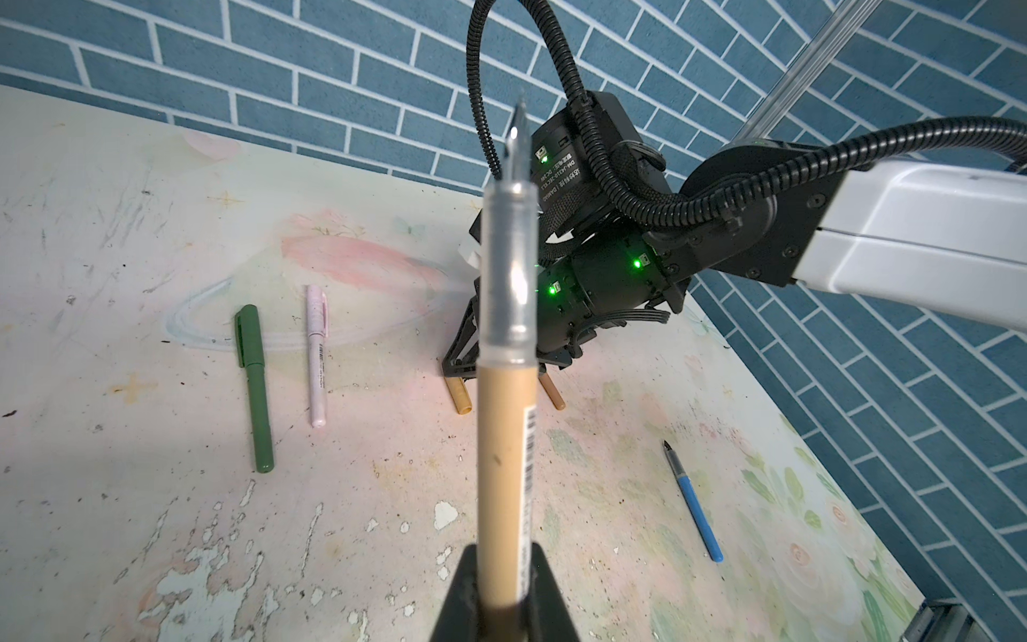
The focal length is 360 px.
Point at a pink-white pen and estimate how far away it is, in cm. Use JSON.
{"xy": [315, 297], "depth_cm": 33.8}
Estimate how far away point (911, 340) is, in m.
0.534
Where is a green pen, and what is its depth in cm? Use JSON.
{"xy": [247, 319], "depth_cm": 30.1}
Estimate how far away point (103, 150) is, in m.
0.350
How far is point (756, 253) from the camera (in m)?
0.172
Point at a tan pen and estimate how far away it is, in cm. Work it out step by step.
Pixel: (508, 440)
Edge pixels: (477, 371), (537, 371)
Apparent span = 537 − 477 = 60 px
Real span ≈ 1.1 cm
Depth = focal length × real span / apparent span = 360 × 1.1 / 60 = 6.6 cm
